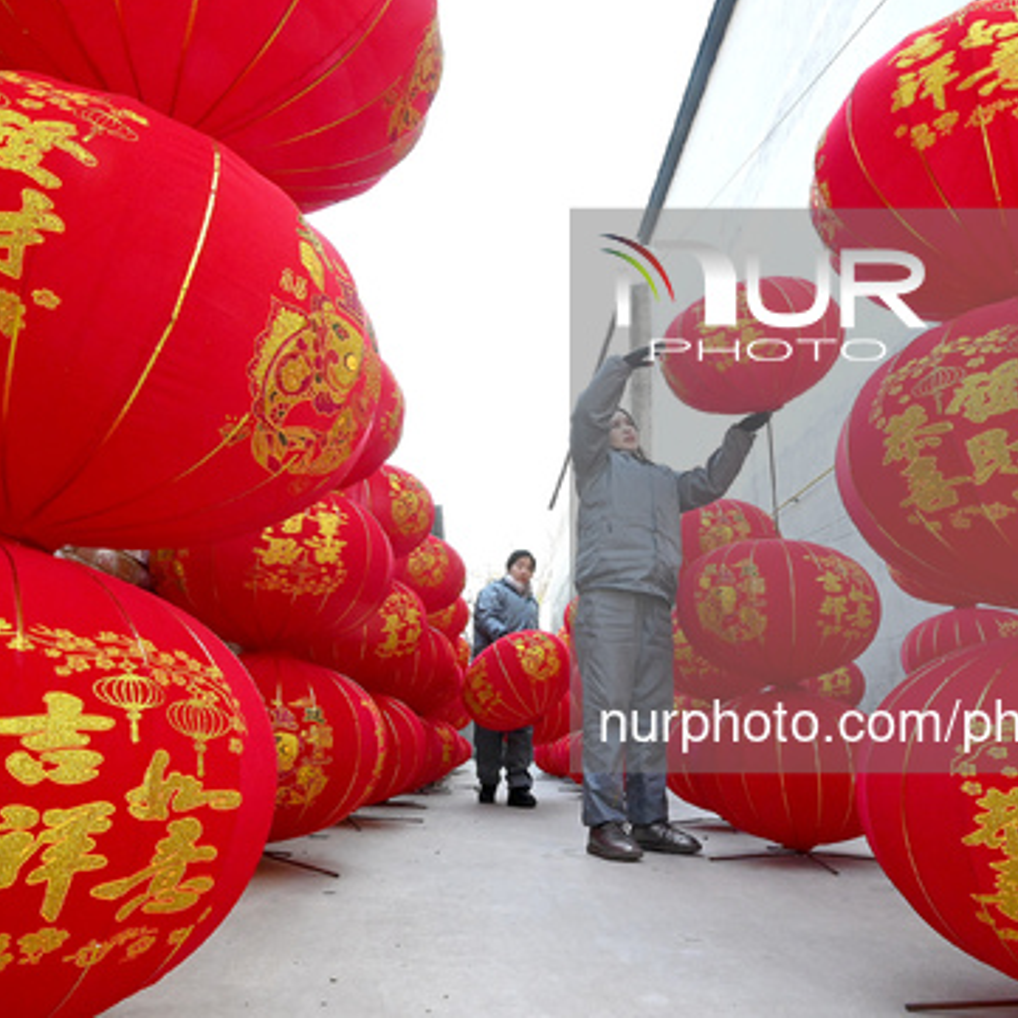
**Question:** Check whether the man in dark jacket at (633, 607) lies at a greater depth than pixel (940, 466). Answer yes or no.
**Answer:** Yes

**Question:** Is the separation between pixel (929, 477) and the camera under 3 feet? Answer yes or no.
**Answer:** No

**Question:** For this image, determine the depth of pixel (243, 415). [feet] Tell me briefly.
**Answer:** Somewhere near 5.4 feet.

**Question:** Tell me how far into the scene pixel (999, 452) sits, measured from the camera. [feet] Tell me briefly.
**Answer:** The depth is 6.4 feet.

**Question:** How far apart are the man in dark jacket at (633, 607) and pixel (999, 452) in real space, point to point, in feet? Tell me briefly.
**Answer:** It comes to 6.7 feet.

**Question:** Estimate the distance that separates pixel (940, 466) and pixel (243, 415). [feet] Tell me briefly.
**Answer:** Roughly 4.2 feet.

